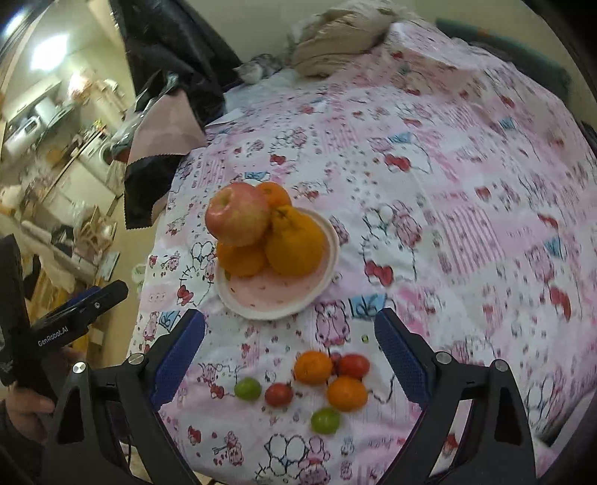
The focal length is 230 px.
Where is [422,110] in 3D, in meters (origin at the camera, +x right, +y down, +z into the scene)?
(0.331, -0.340, 0.424)

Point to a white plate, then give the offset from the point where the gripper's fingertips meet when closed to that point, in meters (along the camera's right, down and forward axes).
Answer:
[320,287], offset (0.039, 0.014, 0.162)

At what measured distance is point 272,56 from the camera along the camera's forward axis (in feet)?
3.36

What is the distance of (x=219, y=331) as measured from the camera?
0.32m

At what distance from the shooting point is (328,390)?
0.21m

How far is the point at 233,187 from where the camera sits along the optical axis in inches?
10.60

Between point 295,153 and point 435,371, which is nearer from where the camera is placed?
point 435,371

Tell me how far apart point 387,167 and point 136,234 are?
181.9cm

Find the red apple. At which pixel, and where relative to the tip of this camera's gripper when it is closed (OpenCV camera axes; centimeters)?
[236,213], offset (-6.0, -7.5, 12.2)

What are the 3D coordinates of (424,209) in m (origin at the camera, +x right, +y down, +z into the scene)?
(0.204, -0.058, 0.300)

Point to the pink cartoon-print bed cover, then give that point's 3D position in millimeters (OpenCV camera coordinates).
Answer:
(447,186), at (259, -101, 300)

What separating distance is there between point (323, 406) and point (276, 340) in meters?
0.11

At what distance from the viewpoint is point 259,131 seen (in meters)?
0.60

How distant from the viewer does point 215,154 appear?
23.38 inches

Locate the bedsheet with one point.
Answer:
(503, 186)

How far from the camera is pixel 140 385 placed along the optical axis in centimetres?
5.4

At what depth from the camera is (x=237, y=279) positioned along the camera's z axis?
36.0 cm

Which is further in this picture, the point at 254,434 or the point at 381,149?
the point at 381,149

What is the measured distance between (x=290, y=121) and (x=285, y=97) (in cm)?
28.3

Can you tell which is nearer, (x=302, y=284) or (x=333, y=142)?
(x=302, y=284)

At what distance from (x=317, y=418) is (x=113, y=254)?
2.01 m
